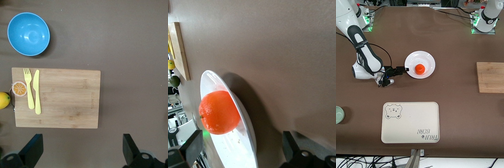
1. How far away from the viewer does the point at (75, 47) sit? [cm] Round it. Tell me briefly.
Approximately 51 centimeters.
2. Is the point at (81, 132) nearer to the camera than the point at (105, 19), or the other way round? Tell me briefly.
The point at (105, 19), by the look of it.
3. From this vantage point, how far off is the point at (27, 139)? [cm] Round it. Tell me briefly.
About 57 centimeters.
4. How far from the camera would you say the point at (106, 49) is? [cm] Round it. Tell me briefly.
Roughly 51 centimeters.
